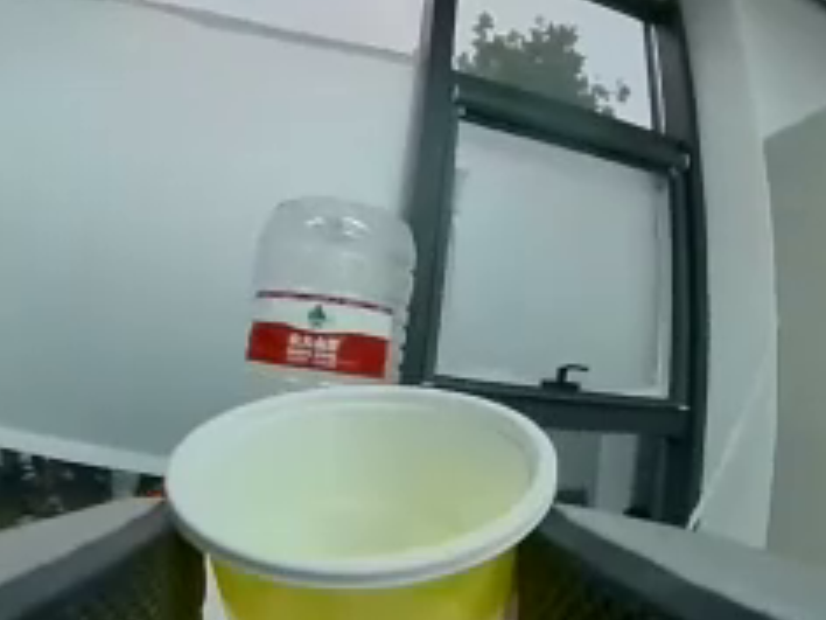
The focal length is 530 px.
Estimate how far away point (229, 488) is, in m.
0.105
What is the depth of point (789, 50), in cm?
141.4
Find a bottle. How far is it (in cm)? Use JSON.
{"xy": [337, 264], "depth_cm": 70.3}
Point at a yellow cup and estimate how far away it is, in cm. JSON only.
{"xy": [362, 523], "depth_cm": 11.1}
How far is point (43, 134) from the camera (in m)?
1.209
